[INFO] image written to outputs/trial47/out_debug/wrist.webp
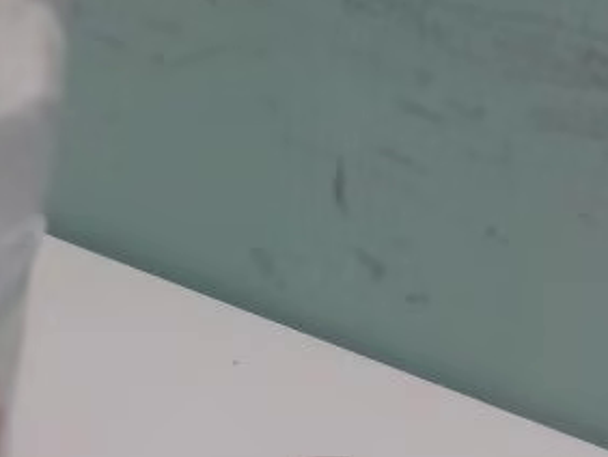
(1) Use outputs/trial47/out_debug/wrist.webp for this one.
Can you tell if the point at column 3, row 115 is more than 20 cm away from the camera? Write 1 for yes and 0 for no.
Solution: 1
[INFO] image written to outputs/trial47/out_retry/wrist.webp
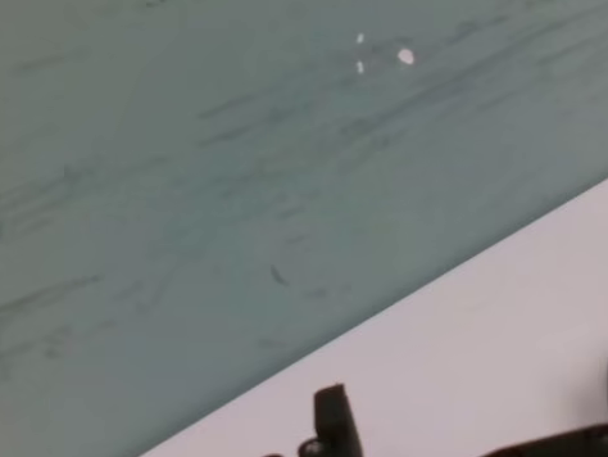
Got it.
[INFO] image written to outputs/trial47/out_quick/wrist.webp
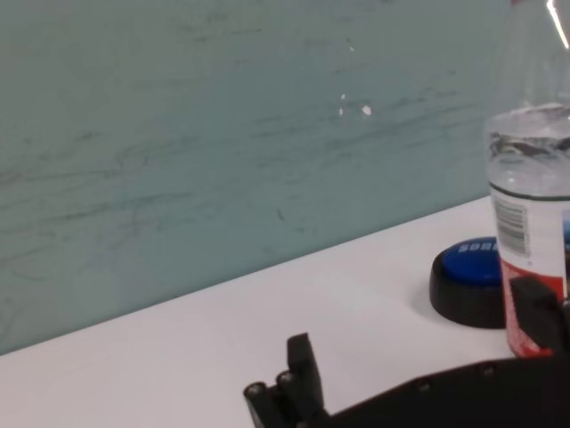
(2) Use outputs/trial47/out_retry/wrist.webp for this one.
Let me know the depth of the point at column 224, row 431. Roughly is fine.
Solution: 37 cm
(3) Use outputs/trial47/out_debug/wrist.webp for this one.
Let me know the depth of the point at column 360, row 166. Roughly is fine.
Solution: 38 cm
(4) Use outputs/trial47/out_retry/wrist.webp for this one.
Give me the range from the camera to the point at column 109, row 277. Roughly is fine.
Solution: 36 cm
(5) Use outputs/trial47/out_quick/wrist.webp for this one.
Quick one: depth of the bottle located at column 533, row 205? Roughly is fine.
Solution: 23 cm
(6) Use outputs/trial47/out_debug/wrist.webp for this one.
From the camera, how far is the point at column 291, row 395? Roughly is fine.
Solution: 35 cm
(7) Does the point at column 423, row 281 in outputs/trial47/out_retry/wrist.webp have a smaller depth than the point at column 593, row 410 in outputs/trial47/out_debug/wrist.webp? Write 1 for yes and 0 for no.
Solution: 0
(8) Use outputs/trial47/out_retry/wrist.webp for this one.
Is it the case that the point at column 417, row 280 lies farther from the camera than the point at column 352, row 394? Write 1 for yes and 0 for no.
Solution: 1
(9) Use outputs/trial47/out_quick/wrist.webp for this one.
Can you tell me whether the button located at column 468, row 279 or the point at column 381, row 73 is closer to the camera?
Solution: the button located at column 468, row 279
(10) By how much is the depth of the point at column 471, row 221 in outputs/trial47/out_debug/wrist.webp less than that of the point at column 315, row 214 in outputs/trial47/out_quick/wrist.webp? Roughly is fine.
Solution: 16 cm
